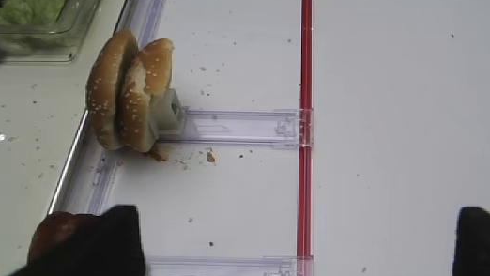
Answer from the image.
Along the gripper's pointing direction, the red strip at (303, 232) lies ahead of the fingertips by 19.6 cm.
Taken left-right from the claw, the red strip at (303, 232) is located 0.5 cm to the right.
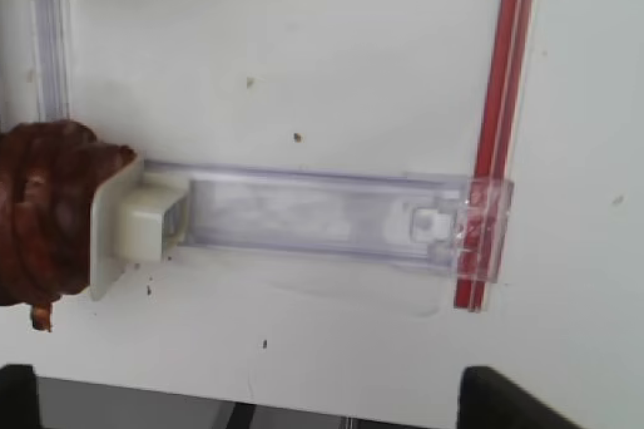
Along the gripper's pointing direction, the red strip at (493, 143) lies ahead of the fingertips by 11.6 cm.
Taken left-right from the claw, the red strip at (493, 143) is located 8.7 cm to the right.
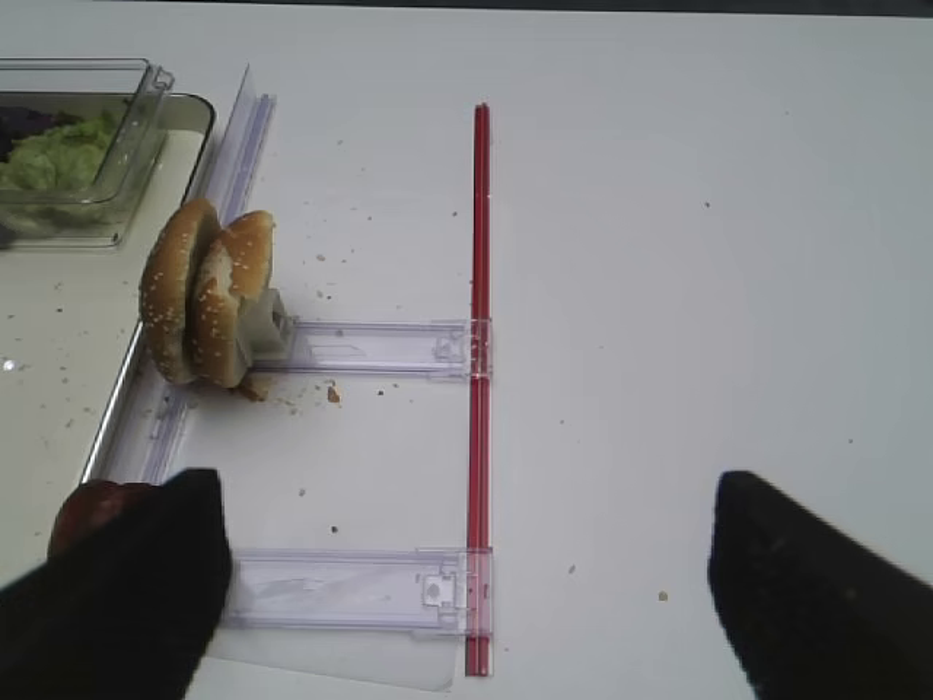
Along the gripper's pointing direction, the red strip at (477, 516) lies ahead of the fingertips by 19.3 cm.
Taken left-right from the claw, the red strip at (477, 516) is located 0.5 cm to the right.
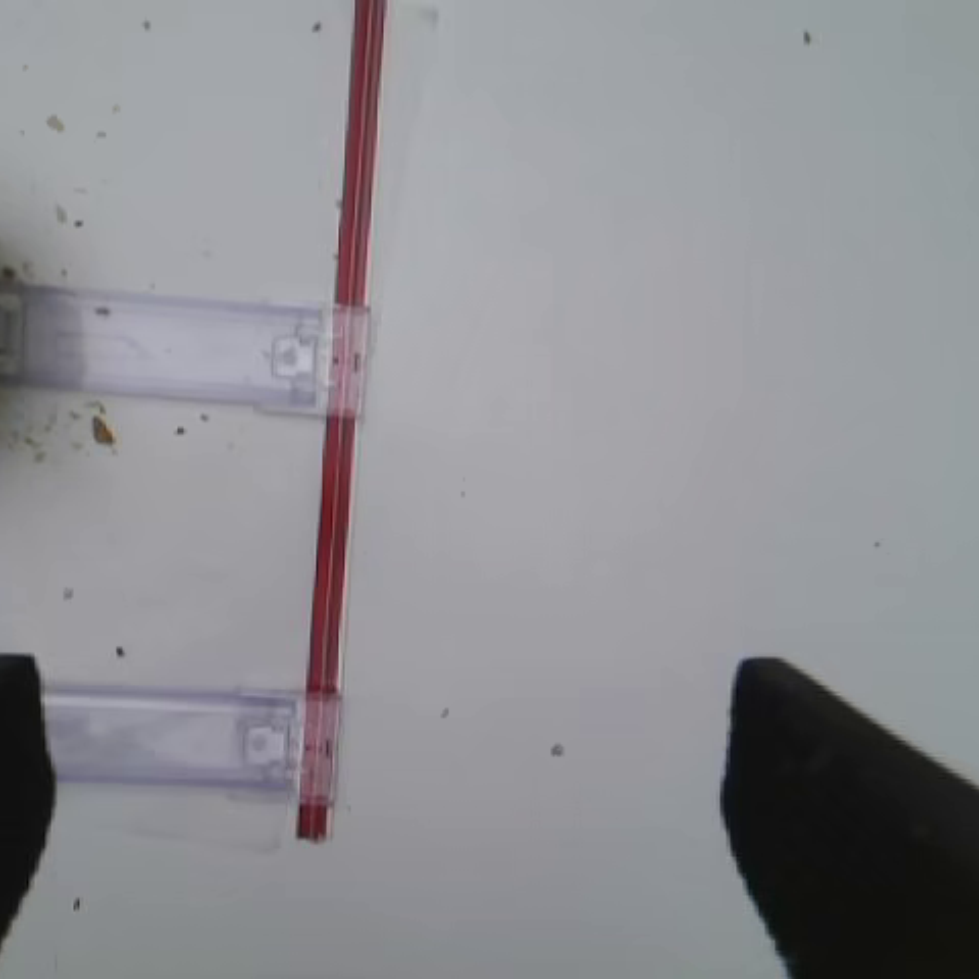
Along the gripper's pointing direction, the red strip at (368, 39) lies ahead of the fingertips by 27.0 cm.
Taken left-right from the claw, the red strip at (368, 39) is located 0.5 cm to the left.
